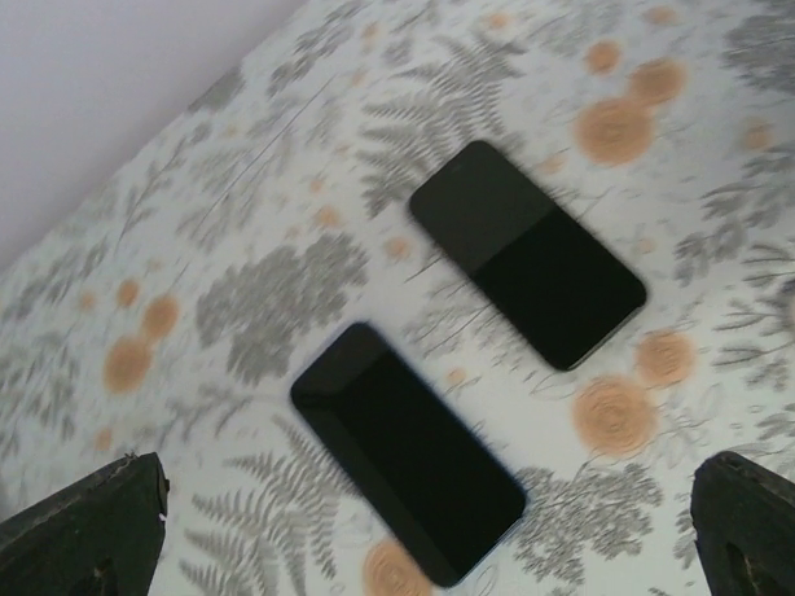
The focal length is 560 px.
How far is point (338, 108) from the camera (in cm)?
41.1
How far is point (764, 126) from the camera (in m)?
0.321
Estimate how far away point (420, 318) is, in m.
0.345
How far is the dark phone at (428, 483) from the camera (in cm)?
31.8
